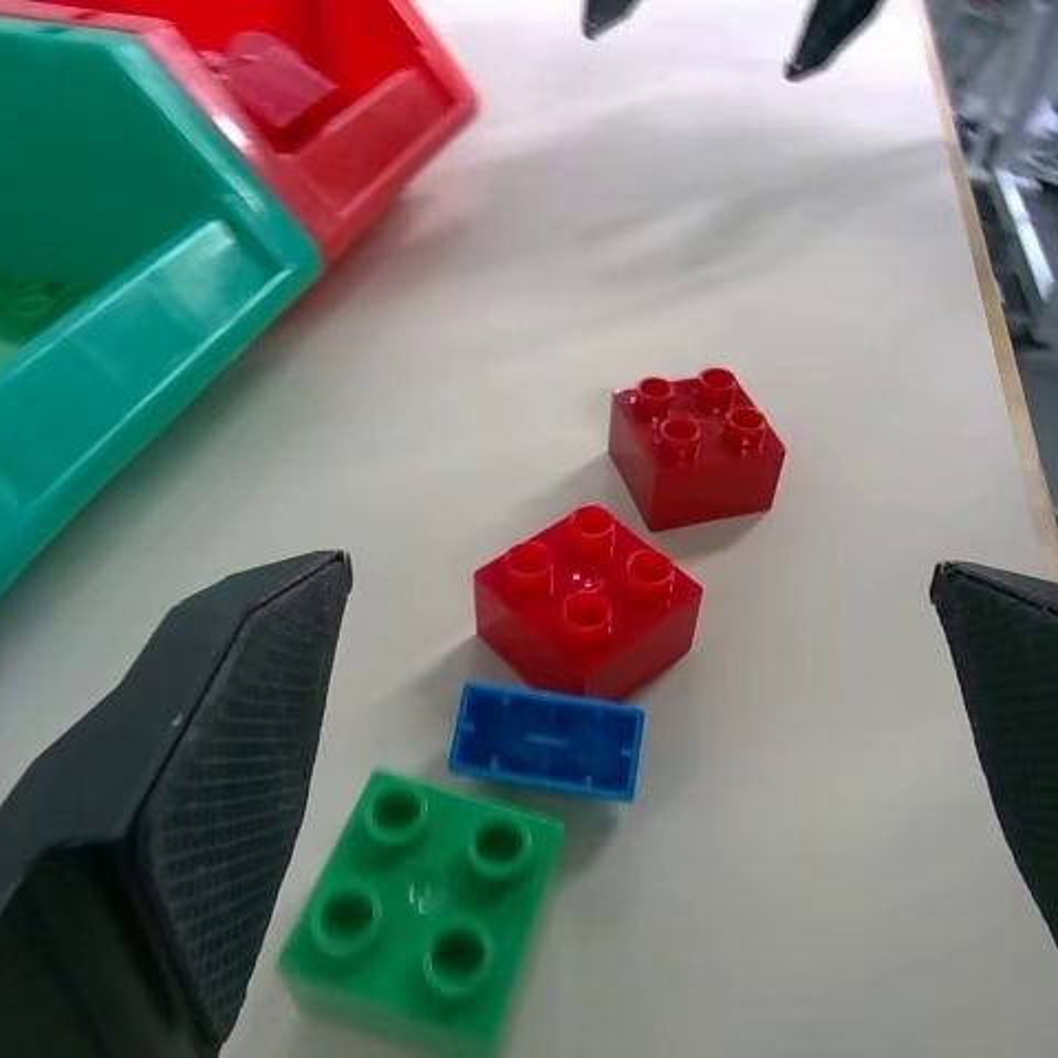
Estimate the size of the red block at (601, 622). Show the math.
Real span ≈ 3.7 cm
Opposite edges: (520, 545), (657, 676)
Span in the image = √((657 - 520)² + (676 - 545)²) = 190 px
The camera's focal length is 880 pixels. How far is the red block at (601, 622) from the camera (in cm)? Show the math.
Depth = focal length × real span / span in the image = 880 × 3.7 / 190 = 17.1 cm
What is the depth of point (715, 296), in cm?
27.0
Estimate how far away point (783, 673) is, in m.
0.171
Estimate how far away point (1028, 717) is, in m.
0.083
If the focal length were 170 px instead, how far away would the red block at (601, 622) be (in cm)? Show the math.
Depth = focal length × real span / span in the image = 170 × 3.7 / 190 = 3.3 cm
